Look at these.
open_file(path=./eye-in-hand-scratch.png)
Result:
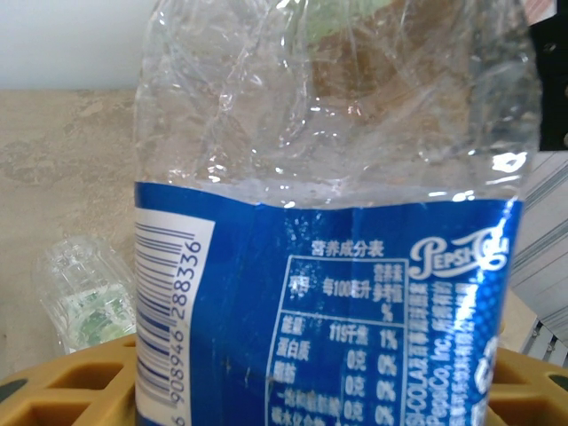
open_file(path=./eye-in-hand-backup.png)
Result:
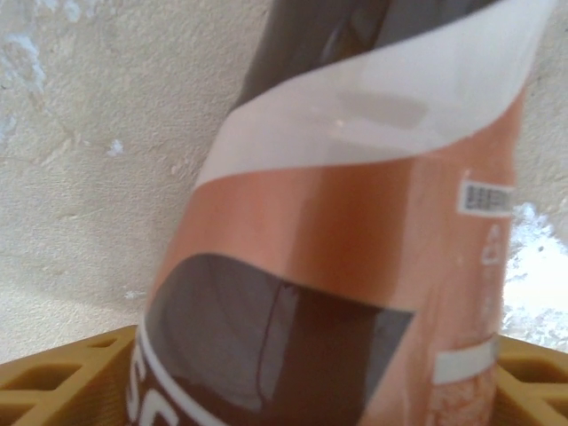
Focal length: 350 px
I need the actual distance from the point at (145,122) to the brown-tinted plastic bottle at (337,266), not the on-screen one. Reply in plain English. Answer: The brown-tinted plastic bottle at (337,266) lies at a distance from the point at (145,122) of about 5.7 cm.
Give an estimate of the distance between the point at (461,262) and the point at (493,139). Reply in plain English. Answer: A string stretched from the point at (461,262) to the point at (493,139) would measure 2.7 cm.
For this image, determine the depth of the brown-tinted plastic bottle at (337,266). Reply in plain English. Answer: The distance between the lens and the brown-tinted plastic bottle at (337,266) is 5.4 cm.
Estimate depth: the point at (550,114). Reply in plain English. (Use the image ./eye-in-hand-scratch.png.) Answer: The camera's distance to the point at (550,114) comes out to 11.1 cm.
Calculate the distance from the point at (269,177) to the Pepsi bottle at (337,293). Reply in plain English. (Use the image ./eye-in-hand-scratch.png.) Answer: Straight-line distance, the point at (269,177) to the Pepsi bottle at (337,293): 2.3 cm.
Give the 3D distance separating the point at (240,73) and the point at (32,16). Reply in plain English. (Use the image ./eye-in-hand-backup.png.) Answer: The direct distance between the point at (240,73) and the point at (32,16) works out to 4.8 cm.
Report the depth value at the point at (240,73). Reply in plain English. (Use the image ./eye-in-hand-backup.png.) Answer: The camera's distance to the point at (240,73) comes out to 7.4 cm.
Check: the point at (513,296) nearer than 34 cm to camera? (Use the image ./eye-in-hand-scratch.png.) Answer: no
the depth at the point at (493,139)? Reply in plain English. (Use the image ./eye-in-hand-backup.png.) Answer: Relative to the camera, the point at (493,139) sits at a depth of 6.8 cm.
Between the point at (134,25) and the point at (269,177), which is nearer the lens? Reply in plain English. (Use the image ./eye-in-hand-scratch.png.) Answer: Of the point at (269,177) and the point at (134,25), the shallower in depth is the point at (269,177).
